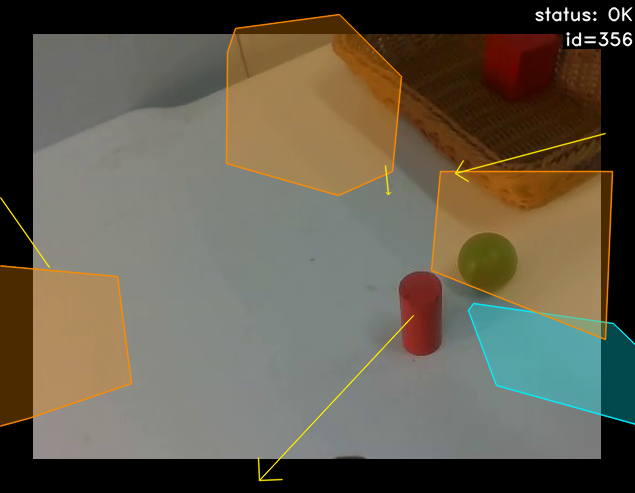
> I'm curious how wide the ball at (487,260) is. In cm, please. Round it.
About 4 centimetres, judging by the image.
